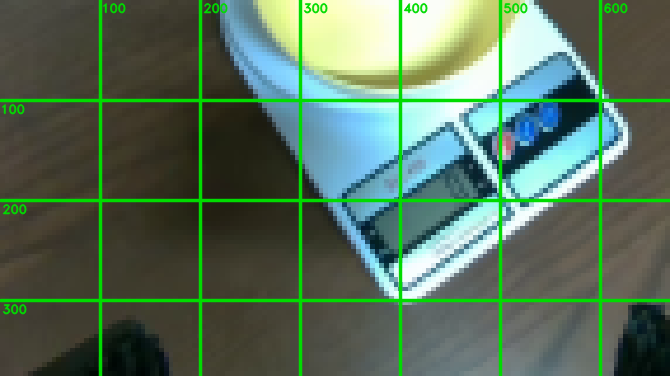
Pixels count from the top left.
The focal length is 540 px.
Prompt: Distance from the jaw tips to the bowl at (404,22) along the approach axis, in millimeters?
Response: The forward offset of the bowl at (404,22) from the gripper's fingertips along the approach axis is 199 mm.

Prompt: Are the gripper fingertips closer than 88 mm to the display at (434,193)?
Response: No.

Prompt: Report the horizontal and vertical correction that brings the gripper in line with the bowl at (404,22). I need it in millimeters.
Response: Pointing the fingers straight at the bowl at (404,22) calls for a shift of 7 mm to the right and 13 mm up.

